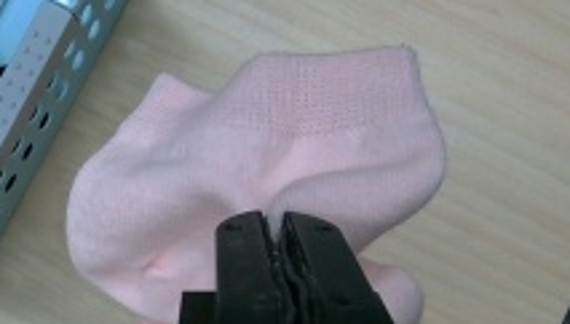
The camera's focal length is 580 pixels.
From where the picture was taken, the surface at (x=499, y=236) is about 27.2 cm away.
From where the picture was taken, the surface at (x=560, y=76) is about 28.7 cm away.
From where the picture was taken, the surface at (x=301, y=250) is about 9.4 cm away.
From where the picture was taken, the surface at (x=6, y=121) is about 18.1 cm away.
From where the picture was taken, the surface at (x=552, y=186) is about 27.8 cm away.
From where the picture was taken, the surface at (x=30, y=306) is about 24.9 cm away.
